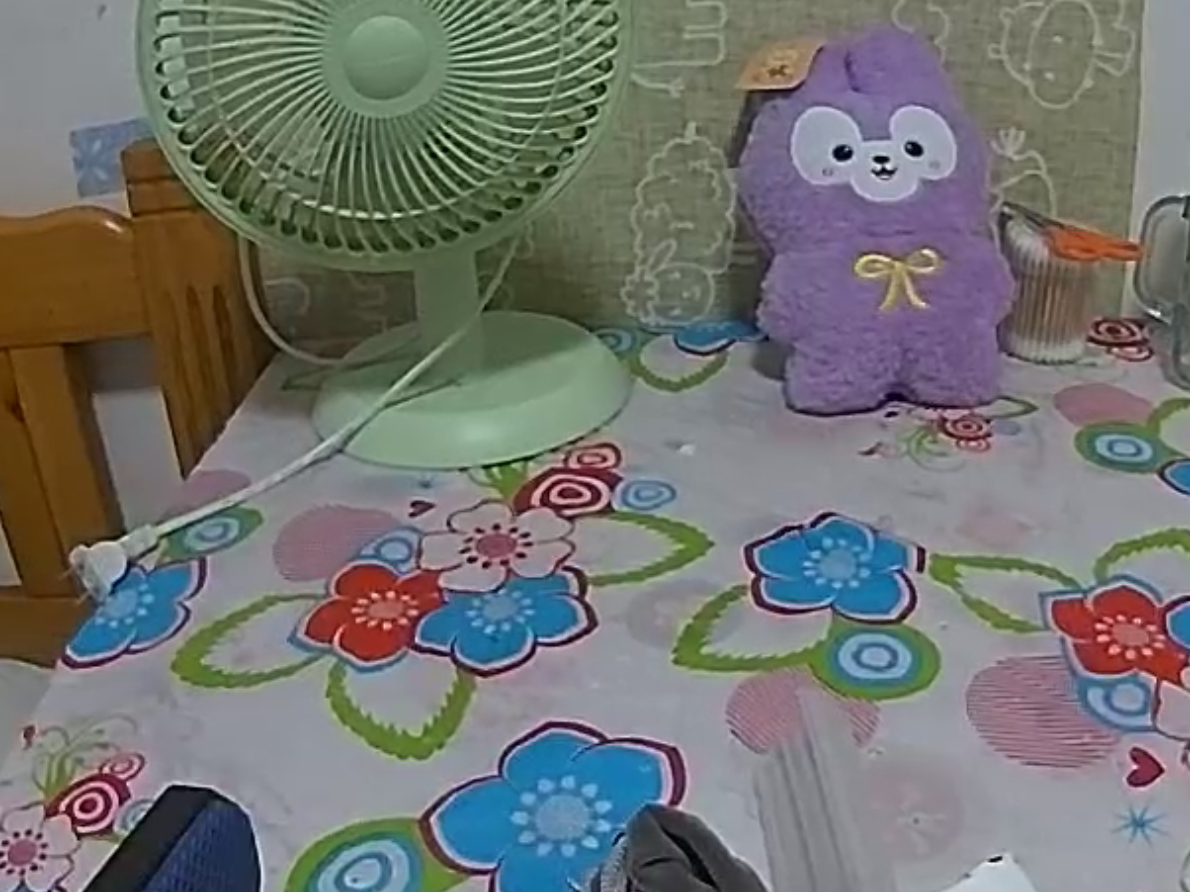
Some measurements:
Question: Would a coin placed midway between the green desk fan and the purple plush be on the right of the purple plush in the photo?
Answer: No

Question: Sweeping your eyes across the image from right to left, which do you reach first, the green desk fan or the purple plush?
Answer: The purple plush

